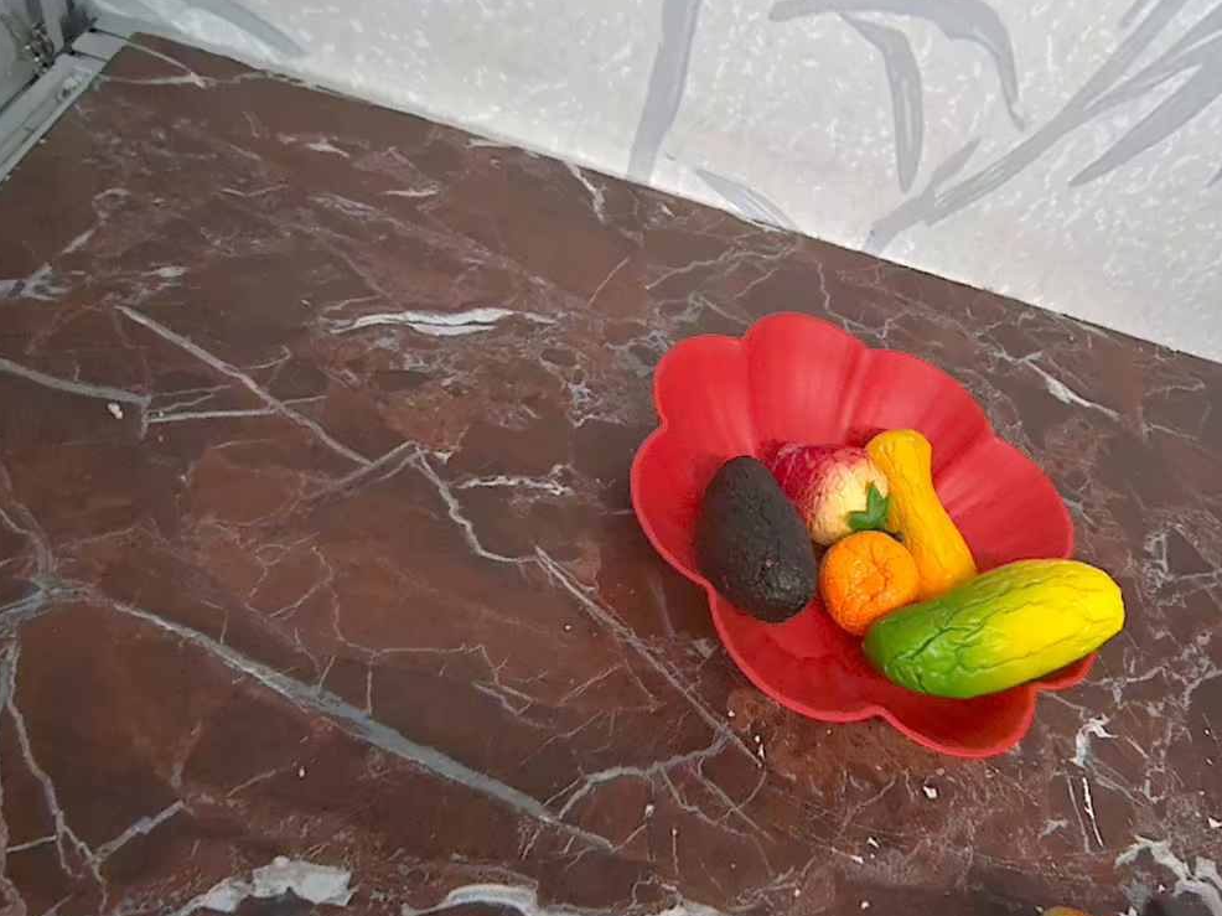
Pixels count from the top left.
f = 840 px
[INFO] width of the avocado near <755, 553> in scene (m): 0.051
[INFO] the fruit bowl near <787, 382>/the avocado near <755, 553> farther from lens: fruit bowl
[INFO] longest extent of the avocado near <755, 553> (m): 0.074
